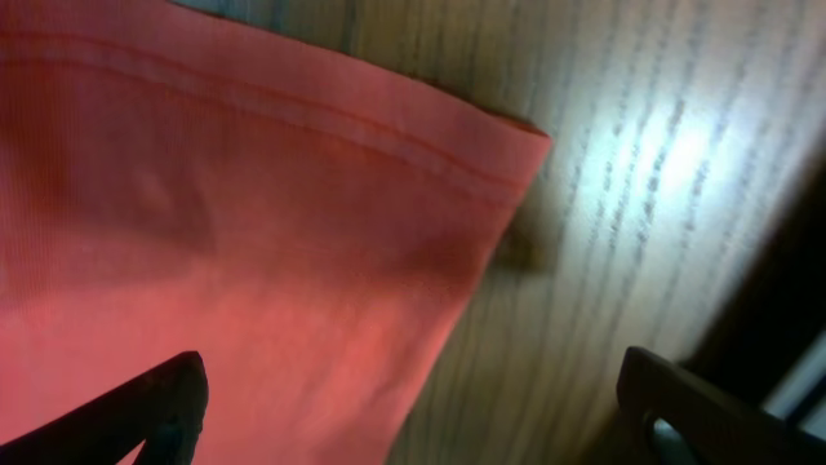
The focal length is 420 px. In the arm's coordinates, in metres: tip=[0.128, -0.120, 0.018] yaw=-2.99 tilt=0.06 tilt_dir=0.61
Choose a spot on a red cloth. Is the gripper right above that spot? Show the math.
Red cloth: pixel (260, 194)
Going straight down, the gripper lands at: (415, 298)
Offset right in the image ~ -0.042 m
Offset up in the image ~ 0.033 m
Image right, in the arm's axes = (cos(yaw), sin(yaw)) = (cos(-2.99), sin(-2.99)) = (-0.989, -0.151)
Image up, in the arm's axes = (-sin(yaw), cos(yaw)) = (0.151, -0.989)
Move = offset right * image right + offset up * image up = -0.042 * (-0.989, -0.151) + 0.033 * (0.151, -0.989) = (0.047, -0.026) m
New position = tip + move = (0.128, -0.120) + (0.047, -0.026) = (0.175, -0.146) m
Length of the move = sqrt(0.047**2 + (-0.026)**2) = 0.054 m
Lined up (within 0.02 m)? 0.054 >= 0.02, so no
